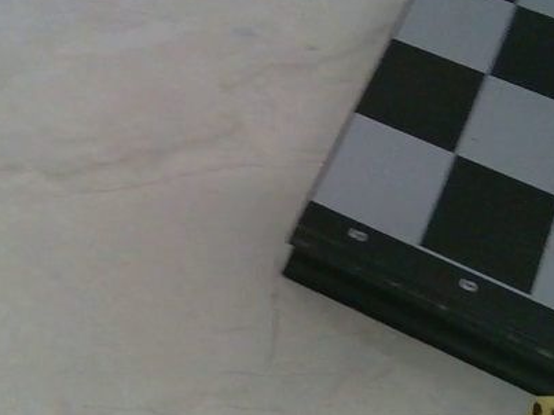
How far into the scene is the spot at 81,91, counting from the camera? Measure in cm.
The spot at 81,91 sits about 25.1cm away.
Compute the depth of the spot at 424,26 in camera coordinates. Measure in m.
0.222m.
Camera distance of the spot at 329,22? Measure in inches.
Maybe 10.8in.
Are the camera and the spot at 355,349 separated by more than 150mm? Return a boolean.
True
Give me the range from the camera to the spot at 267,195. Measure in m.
The camera is 0.234m from the spot at 267,195.
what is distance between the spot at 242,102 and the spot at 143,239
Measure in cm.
It comes to 7.9cm.
